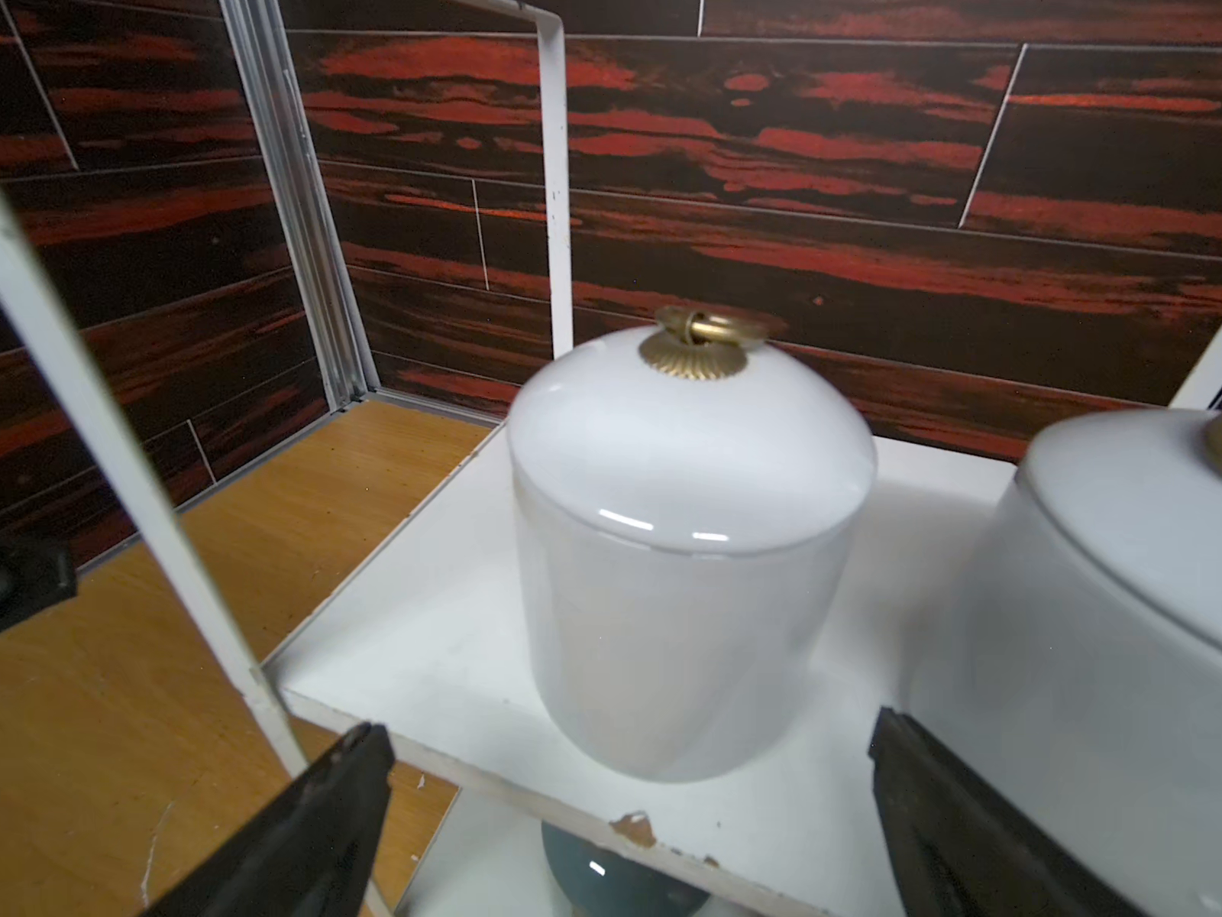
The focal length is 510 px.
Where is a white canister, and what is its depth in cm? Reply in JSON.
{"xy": [694, 460], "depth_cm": 8.4}
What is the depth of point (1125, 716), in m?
0.082
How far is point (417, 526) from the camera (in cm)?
18.8
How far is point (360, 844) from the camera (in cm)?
8.8
